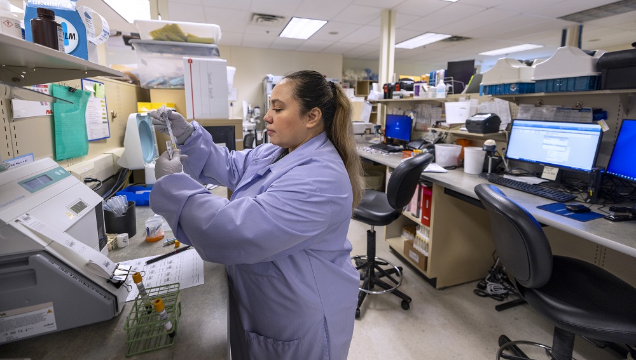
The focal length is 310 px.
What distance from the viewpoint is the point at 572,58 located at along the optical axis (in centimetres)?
163

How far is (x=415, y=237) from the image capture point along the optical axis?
2494mm

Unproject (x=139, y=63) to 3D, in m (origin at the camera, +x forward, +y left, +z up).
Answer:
(2.28, 1.30, 0.85)

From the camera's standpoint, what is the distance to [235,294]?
983mm

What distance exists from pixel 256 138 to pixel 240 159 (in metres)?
5.18

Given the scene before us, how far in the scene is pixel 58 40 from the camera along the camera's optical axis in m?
0.73

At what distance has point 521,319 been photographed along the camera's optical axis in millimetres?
1950

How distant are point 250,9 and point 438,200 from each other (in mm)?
3827

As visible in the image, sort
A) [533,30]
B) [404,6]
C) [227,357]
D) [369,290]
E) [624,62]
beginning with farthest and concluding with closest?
[533,30], [404,6], [369,290], [624,62], [227,357]

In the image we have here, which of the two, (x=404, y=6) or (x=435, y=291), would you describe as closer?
(x=435, y=291)

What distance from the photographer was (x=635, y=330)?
103cm

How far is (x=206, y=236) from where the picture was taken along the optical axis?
70 centimetres

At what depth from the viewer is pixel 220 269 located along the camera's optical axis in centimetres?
104

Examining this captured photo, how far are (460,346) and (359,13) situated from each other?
437 centimetres

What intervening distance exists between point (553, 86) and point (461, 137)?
3.32 ft

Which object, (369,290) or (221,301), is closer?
(221,301)

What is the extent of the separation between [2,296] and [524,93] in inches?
97.0

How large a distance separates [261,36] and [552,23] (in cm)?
500

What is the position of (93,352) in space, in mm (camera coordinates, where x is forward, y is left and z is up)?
(669, 479, -368)

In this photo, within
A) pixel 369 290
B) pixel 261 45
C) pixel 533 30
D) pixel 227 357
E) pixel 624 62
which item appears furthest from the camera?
pixel 261 45

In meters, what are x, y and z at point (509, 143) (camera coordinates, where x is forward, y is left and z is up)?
(2.14, -1.31, 0.25)

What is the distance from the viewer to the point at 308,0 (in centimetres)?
401
